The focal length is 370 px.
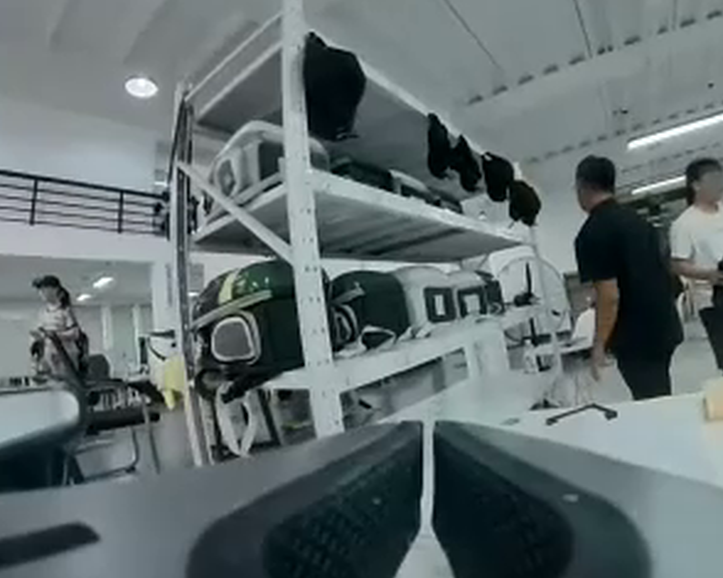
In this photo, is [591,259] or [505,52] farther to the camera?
[505,52]

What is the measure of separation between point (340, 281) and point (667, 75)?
3.654 metres

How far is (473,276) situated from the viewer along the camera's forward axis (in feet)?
5.573

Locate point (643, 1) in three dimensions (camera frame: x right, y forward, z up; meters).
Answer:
(1.864, 1.593, 1.931)

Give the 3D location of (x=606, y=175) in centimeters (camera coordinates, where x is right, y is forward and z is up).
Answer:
(110.9, 140.3, 49.8)

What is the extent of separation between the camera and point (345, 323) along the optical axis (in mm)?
1085

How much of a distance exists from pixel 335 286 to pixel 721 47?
3788mm

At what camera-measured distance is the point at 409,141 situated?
145.3cm

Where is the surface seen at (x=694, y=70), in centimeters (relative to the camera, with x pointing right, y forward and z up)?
(306.4, 221.3, 198.1)

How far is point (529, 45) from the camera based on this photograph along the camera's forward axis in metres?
2.180

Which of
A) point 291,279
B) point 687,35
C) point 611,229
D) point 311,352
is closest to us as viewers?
point 311,352

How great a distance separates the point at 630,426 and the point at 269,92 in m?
1.332

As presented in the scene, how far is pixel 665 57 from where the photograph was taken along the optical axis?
1.982 metres

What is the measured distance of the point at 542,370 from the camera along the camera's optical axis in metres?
2.115

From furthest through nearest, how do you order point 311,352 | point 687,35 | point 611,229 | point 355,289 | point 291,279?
1. point 687,35
2. point 611,229
3. point 355,289
4. point 291,279
5. point 311,352

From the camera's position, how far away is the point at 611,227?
132.6 centimetres

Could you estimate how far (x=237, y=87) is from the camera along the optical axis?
1006 millimetres

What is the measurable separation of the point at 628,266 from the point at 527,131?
2.795 meters

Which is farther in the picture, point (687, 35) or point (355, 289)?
point (687, 35)

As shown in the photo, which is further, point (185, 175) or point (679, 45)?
point (679, 45)

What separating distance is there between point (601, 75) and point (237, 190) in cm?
301.0

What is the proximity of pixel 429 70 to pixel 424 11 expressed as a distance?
638 mm

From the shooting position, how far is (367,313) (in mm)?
1094
